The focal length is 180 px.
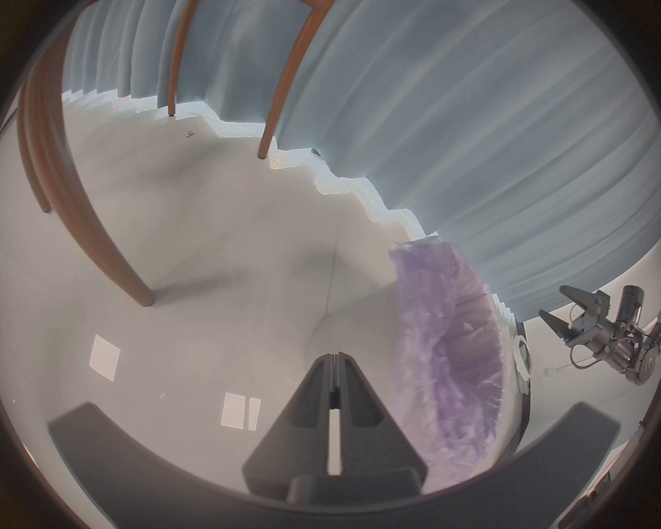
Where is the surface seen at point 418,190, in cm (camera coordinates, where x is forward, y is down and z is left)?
(51.6, -24.0, -28.5)

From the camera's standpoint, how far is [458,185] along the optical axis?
480mm

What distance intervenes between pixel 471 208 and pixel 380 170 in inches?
14.27

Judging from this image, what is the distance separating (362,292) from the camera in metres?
0.41

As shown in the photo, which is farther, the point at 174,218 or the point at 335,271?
the point at 335,271

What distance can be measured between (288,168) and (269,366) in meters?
0.48

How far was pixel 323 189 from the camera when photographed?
1.615 feet

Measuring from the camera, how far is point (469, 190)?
18.97 inches

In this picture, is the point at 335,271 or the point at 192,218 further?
the point at 335,271

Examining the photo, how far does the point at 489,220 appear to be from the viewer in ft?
1.63

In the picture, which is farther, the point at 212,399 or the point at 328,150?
the point at 328,150

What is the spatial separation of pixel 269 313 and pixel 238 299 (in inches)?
2.21

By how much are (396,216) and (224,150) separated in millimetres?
608

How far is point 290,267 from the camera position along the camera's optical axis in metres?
0.34

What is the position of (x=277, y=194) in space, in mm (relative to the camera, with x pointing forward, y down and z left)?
(400, -170, 127)

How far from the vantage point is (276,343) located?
0.896 ft

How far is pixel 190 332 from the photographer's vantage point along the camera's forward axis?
213mm

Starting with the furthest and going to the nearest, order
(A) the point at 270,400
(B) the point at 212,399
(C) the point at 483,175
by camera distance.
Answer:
(C) the point at 483,175, (A) the point at 270,400, (B) the point at 212,399

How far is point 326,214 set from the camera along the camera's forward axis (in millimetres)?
456

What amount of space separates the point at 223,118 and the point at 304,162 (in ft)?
1.01

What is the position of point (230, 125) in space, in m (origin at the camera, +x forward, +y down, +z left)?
(0.417, -0.432, 0.311)

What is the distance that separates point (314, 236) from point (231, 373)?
1.029 feet

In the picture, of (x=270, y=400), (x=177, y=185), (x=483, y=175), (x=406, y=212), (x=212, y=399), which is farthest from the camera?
(x=406, y=212)
